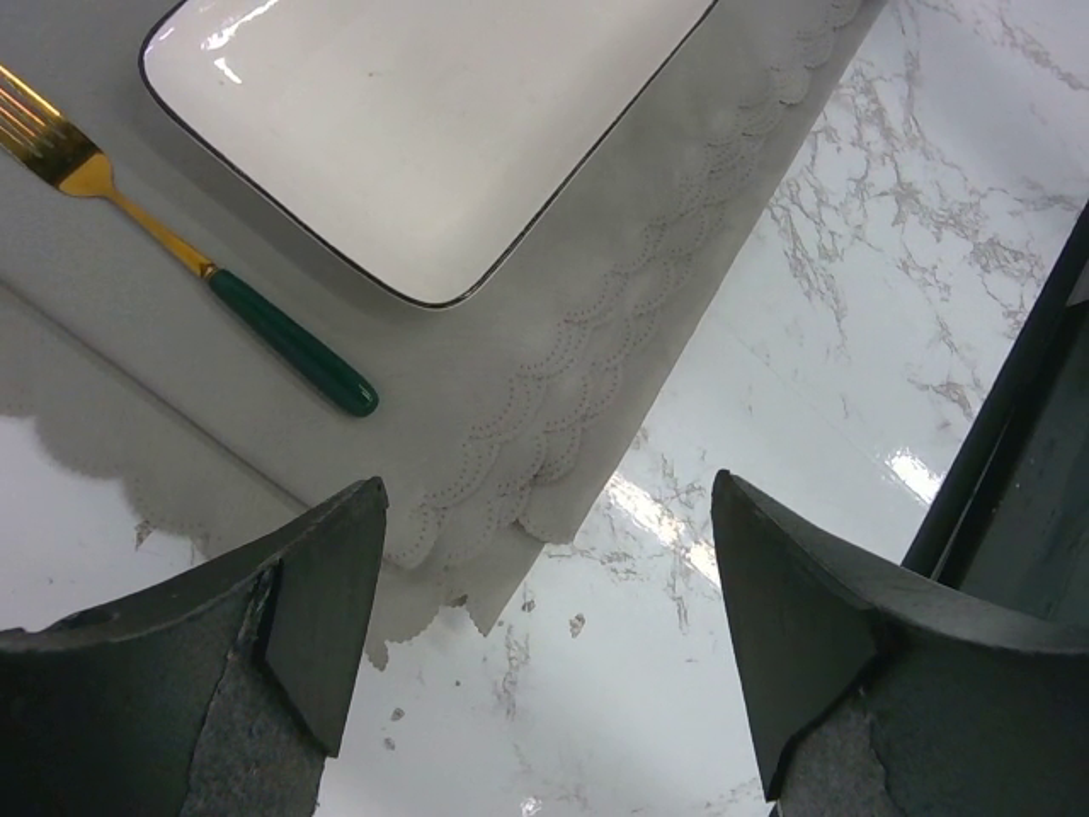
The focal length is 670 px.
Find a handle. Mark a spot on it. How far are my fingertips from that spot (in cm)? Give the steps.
Where the fingertips would meet: at (546, 494), depth ≈ 14.9 cm
Handle: at (334, 378), depth ≈ 27.1 cm
Ahead = object depth - fingertip depth = 27.1 - 14.9 = 12.2 cm
Right of the fingertips ≈ -8.8 cm
Down from the fingertips ≈ -3.2 cm
Distance = sqrt(ahead^2 + right^2 + down^2) = sqrt(12.2^2 + (-8.8)^2 + (-3.2)^2) = 15.4 cm
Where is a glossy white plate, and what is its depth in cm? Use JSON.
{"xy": [414, 128], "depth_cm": 29.3}
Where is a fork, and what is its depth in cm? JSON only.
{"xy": [39, 135], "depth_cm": 25.3}
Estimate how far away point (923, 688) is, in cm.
6.3
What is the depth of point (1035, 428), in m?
0.410
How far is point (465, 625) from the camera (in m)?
0.291
